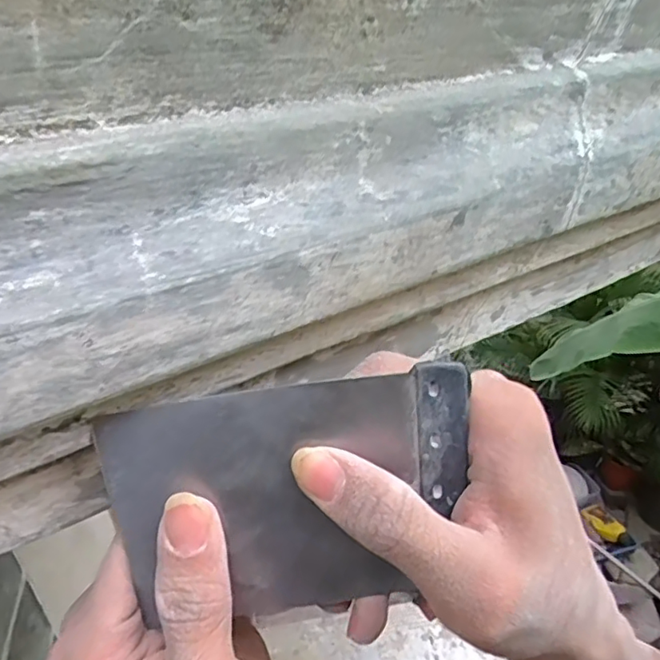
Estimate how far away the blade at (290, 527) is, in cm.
17.0
